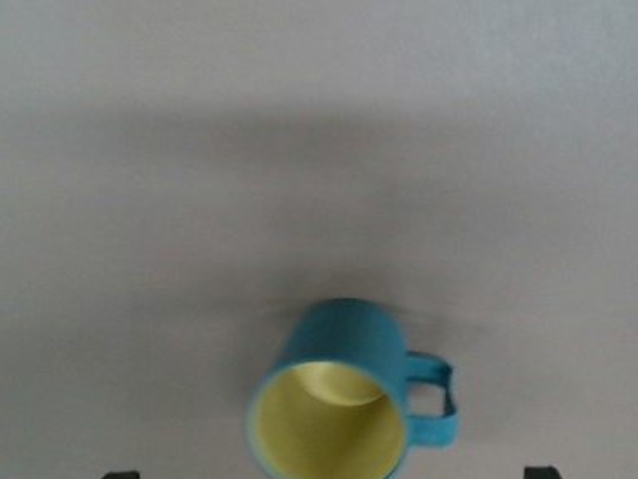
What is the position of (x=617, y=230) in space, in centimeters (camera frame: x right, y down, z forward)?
(17.5, -0.5, 36.6)

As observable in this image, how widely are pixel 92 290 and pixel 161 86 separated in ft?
0.46

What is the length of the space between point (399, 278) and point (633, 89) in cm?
17.2

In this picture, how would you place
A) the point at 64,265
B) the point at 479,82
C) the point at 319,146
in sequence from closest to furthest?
the point at 479,82 < the point at 319,146 < the point at 64,265

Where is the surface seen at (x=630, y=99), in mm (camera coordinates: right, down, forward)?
(173, -78, 346)

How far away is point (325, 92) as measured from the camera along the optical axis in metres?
0.37

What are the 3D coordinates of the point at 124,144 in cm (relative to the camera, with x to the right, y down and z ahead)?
(-11.6, -5.7, 40.2)

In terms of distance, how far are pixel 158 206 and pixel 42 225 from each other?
0.08 m

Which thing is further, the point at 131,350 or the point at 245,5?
the point at 131,350

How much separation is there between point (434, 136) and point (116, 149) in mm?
191

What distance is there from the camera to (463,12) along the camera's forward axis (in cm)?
35.0

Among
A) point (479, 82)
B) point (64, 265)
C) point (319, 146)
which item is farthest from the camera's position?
point (64, 265)

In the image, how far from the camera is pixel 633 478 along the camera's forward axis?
404 millimetres

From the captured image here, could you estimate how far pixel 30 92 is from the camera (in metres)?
0.40

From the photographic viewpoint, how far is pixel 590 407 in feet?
1.30

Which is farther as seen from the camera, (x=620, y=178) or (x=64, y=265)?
(x=64, y=265)

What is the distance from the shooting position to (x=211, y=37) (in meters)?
0.38

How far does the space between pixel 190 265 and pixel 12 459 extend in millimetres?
204

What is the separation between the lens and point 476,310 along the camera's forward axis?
392 mm

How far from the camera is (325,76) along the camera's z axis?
1.218 ft

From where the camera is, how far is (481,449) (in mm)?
416

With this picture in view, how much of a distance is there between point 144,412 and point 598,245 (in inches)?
12.38
